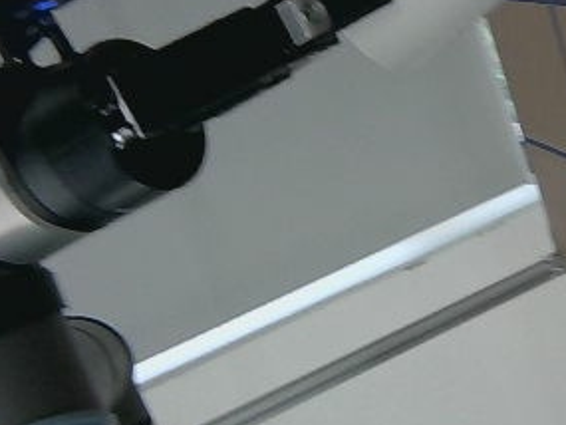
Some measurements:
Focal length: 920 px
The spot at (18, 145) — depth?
0.379m

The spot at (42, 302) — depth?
0.478m

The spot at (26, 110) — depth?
0.377m

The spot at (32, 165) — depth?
0.379m

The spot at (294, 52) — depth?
0.374m

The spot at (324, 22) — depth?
0.379m

